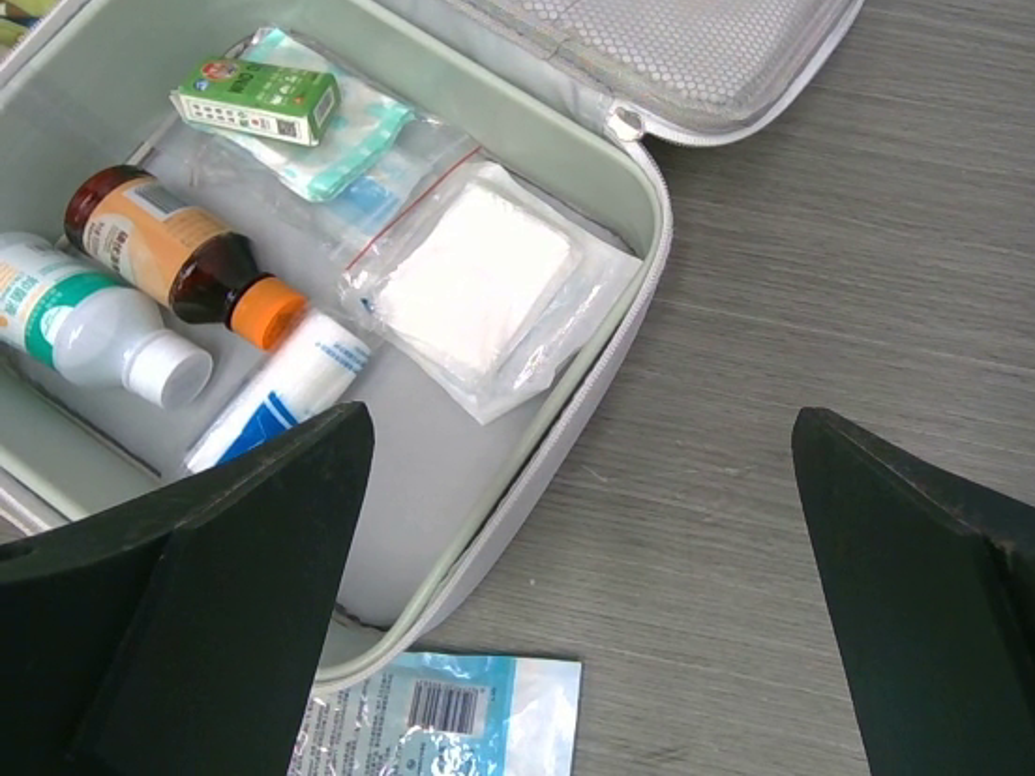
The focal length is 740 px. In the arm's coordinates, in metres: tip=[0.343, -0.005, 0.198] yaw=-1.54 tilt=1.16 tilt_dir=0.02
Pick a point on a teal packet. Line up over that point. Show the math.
Teal packet: pixel (435, 715)
Going straight down, the gripper lands at: (577, 490)
Offset right in the picture ≈ -0.056 m
Offset up in the picture ≈ -0.089 m
Picture right, in the arm's axes = (cos(yaw), sin(yaw)) = (cos(-1.54), sin(-1.54)) = (0.031, -1.000)
Picture up, in the arm's axes = (-sin(yaw), cos(yaw)) = (1.000, 0.031)
Move = offset right * picture right + offset up * picture up = -0.056 * (0.031, -1.000) + (-0.089) * (1.000, 0.031) = (-0.091, 0.053) m
Goal = tip + move = (0.343, -0.005) + (-0.091, 0.053) = (0.252, 0.048) m
Length of the move = sqrt((-0.091)^2 + 0.053^2) = 0.105 m
Lined up already (within 0.02 m)? 0.105 >= 0.02, so no
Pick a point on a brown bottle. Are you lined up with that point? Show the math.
Brown bottle: pixel (164, 242)
Going straight down, the gripper lands at: (577, 490)
Offset right in the picture ≈ -0.168 m
Offset up in the picture ≈ 0.095 m
Picture right, in the arm's axes = (cos(yaw), sin(yaw)) = (cos(-1.54), sin(-1.54)) = (0.031, -1.000)
Picture up, in the arm's axes = (-sin(yaw), cos(yaw)) = (1.000, 0.031)
Move = offset right * picture right + offset up * picture up = -0.168 * (0.031, -1.000) + 0.095 * (1.000, 0.031) = (0.090, 0.171) m
Goal = tip + move = (0.343, -0.005) + (0.090, 0.171) = (0.433, 0.166) m
Length of the move = sqrt(0.090^2 + 0.171^2) = 0.193 m
Lined up (within 0.02 m)? 0.193 >= 0.02, so no
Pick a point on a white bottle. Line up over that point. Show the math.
White bottle: pixel (68, 315)
Going straight down, the gripper lands at: (577, 490)
Offset right in the picture ≈ -0.203 m
Offset up in the picture ≈ 0.064 m
Picture right, in the arm's axes = (cos(yaw), sin(yaw)) = (cos(-1.54), sin(-1.54)) = (0.031, -1.000)
Picture up, in the arm's axes = (-sin(yaw), cos(yaw)) = (1.000, 0.031)
Move = offset right * picture right + offset up * picture up = -0.203 * (0.031, -1.000) + 0.064 * (1.000, 0.031) = (0.058, 0.205) m
Goal = tip + move = (0.343, -0.005) + (0.058, 0.205) = (0.401, 0.200) m
Length of the move = sqrt(0.058^2 + 0.205^2) = 0.213 m
Lined up already (within 0.02 m)? 0.213 >= 0.02, so no
